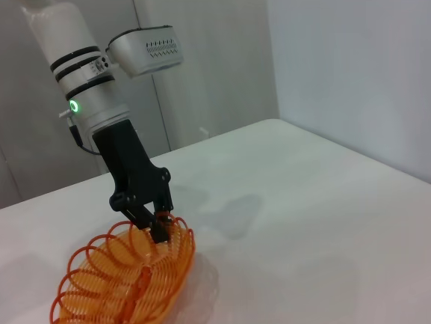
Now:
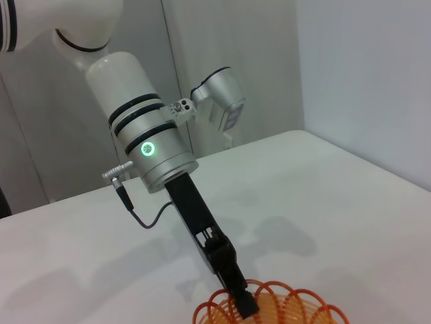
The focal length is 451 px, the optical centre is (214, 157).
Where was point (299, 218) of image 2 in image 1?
[275, 201]
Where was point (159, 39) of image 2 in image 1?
hidden
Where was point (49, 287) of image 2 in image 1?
[28, 279]
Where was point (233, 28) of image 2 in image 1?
[205, 21]
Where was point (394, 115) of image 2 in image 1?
[362, 98]
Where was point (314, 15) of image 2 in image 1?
[282, 3]
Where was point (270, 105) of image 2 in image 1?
[244, 96]
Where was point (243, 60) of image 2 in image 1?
[216, 53]
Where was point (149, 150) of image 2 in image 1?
moved
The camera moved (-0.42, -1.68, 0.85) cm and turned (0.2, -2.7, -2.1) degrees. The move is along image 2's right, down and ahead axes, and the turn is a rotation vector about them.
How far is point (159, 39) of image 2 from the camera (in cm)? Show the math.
In image 1: hidden, so can't triangulate
Estimated depth ≈ 194.2 cm
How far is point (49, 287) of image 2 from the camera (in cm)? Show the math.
In image 1: (28, 279)
Lens distortion: small
Without the rotation = (28, 279) rotated by (-0.2, 2.7, 2.1) degrees = (48, 272)
Shift in y = 272 - 287 = -15 px
Pixels from centre = 272 - 157 = 115 px
Depth = (focal length * move down - pixels from centre * move ahead) / shift = (451 * (-1.68) - 115 * 0.85) / (-15) = (-757.68 - 97.75) / (-15) = -855.43 / (-15) = 57.0 cm
